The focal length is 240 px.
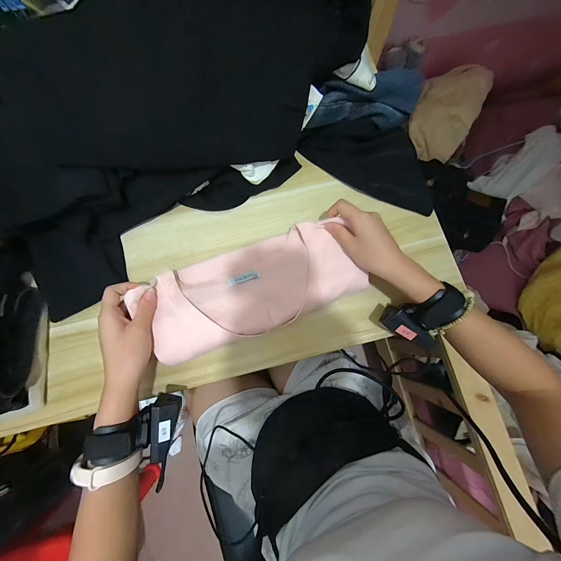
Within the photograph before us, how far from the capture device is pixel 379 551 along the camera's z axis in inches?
7.90

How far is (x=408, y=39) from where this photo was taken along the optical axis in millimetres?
626

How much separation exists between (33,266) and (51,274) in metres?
0.02

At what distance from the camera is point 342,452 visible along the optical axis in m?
0.39

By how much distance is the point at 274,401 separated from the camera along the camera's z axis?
0.48 m

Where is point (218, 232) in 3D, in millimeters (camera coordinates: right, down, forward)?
(-100, -77, 392)

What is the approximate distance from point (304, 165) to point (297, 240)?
14.2 centimetres

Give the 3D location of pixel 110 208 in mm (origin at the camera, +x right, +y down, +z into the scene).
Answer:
(-248, -105, 356)

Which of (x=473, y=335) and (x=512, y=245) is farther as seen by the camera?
(x=512, y=245)

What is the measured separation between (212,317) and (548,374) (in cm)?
37.6

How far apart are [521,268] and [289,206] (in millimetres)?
840

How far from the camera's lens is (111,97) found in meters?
0.32

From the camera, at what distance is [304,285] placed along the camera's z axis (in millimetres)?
339

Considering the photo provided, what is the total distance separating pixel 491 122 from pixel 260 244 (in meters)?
0.85

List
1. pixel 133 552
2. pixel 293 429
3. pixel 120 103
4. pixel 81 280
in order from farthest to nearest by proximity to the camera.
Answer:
pixel 293 429
pixel 81 280
pixel 120 103
pixel 133 552

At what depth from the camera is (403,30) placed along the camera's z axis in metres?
0.62

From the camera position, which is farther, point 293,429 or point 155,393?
point 293,429

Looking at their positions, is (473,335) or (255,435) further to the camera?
(255,435)

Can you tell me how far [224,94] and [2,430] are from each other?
1.819 feet

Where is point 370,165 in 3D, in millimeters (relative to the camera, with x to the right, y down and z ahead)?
(159, -204, 431)

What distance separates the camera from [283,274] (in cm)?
35.3

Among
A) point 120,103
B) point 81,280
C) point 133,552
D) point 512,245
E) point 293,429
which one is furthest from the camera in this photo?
point 512,245

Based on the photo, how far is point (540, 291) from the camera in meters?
0.73
